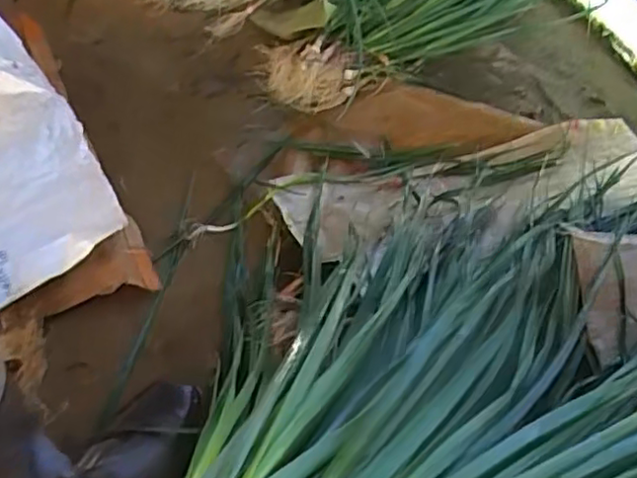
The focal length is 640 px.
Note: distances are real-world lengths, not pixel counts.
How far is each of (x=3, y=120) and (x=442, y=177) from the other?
577mm

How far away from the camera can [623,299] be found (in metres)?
0.528

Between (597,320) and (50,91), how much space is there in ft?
2.424

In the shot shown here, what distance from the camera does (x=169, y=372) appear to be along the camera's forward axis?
0.694 meters

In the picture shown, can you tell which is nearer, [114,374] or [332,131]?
[114,374]

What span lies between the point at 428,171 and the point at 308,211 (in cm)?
18.5

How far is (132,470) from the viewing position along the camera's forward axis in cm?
56.1

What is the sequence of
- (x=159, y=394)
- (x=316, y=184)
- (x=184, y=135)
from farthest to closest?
(x=184, y=135) → (x=316, y=184) → (x=159, y=394)

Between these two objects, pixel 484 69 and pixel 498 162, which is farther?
pixel 484 69

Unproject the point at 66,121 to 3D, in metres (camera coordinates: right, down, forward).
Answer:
(-0.329, -0.154, 0.839)

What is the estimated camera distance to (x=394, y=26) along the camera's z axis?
97.8 centimetres

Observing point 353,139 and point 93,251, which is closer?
point 93,251

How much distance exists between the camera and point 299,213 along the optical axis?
77.2cm

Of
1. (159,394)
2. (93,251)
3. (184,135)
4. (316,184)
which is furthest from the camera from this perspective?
(184,135)

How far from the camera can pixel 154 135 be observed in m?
0.960

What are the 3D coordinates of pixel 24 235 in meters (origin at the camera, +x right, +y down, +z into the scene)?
(-0.329, -0.005, 0.726)

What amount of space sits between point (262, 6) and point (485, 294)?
0.702 metres

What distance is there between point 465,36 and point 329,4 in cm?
22.1

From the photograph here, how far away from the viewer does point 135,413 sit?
2.023 feet

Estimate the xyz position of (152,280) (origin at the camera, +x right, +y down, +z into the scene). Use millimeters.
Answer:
(-187, 47, 733)

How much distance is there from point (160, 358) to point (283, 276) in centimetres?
16.2

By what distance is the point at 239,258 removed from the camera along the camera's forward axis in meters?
0.784

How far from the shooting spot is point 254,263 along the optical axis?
0.780 m
